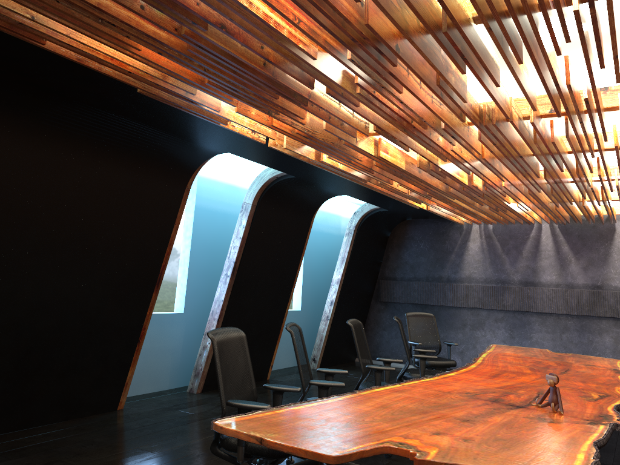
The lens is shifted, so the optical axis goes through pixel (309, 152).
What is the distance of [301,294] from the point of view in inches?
424

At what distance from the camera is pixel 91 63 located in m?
3.58

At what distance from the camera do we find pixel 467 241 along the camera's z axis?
1085 centimetres

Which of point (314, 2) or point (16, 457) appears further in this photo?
point (16, 457)

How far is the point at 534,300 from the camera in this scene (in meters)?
9.93

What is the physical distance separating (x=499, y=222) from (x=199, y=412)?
650 cm

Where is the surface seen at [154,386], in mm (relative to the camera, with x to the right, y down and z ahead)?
(-2164, 3256, 7397)

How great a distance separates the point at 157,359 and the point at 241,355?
4028 mm

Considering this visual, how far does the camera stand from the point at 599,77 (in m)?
4.89

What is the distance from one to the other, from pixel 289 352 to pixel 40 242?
631 cm

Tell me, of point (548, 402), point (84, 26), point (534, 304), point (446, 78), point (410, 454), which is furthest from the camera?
point (534, 304)

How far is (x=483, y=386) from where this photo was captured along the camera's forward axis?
4467mm

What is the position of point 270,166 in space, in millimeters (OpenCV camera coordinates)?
(-515, 173, 6897)

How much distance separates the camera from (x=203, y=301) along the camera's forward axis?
27.4 ft

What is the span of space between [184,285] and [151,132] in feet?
11.1

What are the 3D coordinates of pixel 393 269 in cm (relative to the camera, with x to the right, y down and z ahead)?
(181, 253, 1153)

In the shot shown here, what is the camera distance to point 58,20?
2.94m

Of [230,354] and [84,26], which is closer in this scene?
[84,26]

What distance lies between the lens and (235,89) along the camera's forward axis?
154 inches

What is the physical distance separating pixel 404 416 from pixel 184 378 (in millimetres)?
5505

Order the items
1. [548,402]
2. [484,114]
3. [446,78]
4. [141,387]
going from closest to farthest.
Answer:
[446,78] < [548,402] < [484,114] < [141,387]

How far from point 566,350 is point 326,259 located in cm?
493

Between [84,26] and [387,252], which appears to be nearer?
[84,26]
